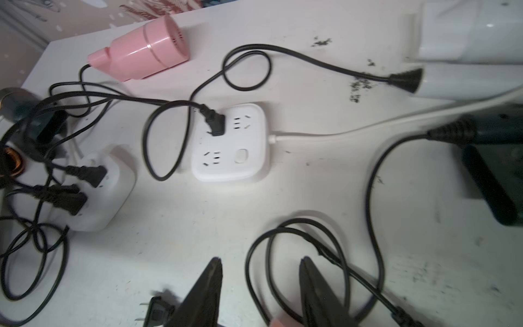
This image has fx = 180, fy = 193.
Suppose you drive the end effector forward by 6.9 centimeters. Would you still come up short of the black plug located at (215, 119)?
Yes.
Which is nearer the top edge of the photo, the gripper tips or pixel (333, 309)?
The gripper tips.
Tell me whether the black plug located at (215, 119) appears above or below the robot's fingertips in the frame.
Above.
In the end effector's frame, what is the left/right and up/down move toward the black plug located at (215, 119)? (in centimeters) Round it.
Left by 6 centimeters, up by 3 centimeters.
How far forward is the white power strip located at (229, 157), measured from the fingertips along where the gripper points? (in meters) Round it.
0.14 meters.
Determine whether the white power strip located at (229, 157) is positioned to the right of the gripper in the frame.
No.
